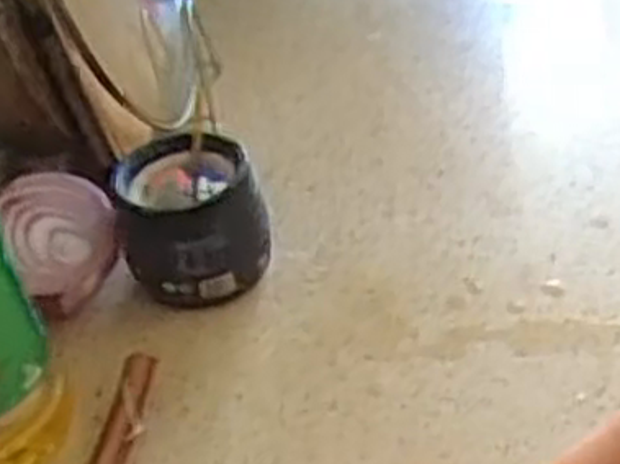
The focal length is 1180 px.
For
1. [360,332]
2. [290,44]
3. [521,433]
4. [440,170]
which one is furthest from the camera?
[290,44]

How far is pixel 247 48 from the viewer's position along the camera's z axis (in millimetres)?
1170

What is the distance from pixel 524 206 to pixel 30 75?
14.62 inches

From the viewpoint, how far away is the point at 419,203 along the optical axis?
0.92m

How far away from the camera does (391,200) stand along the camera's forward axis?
931 mm

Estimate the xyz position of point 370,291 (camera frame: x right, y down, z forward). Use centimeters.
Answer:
(4.4, 4.3, 85.3)

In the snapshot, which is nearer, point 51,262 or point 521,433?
point 521,433

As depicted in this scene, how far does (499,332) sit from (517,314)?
0.069 feet

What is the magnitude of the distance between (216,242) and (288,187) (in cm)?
15.4

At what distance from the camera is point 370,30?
115.4 centimetres

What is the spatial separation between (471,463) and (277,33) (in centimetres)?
59.8

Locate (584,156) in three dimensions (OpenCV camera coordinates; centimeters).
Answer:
(21.9, -6.0, 92.5)

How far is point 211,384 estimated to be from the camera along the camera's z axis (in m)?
0.81

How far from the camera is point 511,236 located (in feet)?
2.85

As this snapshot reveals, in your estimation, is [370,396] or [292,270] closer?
[370,396]

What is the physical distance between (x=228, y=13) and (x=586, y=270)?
0.55 metres

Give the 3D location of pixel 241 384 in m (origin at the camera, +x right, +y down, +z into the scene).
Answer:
(-0.045, 0.102, 0.802)

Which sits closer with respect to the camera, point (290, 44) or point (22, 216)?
point (22, 216)

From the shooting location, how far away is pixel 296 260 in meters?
0.89

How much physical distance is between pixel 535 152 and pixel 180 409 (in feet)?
1.15

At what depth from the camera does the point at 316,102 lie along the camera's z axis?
3.509 feet

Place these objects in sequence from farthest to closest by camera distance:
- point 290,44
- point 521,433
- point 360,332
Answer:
point 290,44 > point 360,332 > point 521,433

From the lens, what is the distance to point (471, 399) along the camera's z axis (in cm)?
75.0
